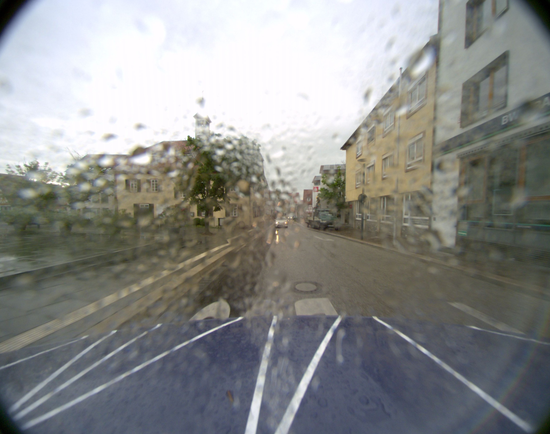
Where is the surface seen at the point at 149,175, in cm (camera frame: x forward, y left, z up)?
(2345, 1539, 524)

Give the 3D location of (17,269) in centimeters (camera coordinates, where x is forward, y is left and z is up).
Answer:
(487, 651, -127)

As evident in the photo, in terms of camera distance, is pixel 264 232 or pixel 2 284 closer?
pixel 2 284

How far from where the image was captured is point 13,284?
4.02 metres

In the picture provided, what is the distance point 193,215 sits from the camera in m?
23.1

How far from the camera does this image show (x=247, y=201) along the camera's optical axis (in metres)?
22.8

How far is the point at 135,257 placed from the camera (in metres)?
6.98

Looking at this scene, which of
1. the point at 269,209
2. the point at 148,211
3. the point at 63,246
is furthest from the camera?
the point at 269,209

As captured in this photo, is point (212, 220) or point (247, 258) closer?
point (247, 258)

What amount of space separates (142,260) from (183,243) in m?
2.99

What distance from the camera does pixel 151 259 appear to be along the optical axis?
7129mm

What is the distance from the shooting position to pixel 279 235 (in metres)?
16.4

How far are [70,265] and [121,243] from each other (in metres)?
6.87

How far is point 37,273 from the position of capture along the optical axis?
4.55 meters

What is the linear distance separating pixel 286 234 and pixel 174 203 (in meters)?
15.1

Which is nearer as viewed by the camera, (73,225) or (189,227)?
(73,225)

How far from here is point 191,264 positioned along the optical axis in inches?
246

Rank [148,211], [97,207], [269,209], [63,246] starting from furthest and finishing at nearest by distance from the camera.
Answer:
[269,209]
[97,207]
[148,211]
[63,246]

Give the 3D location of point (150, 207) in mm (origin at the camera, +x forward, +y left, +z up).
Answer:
(23604, 15365, 1439)

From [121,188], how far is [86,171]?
10.8 m

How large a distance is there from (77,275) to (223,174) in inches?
364

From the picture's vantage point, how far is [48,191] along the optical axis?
19353 millimetres

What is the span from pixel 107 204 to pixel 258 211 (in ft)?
130
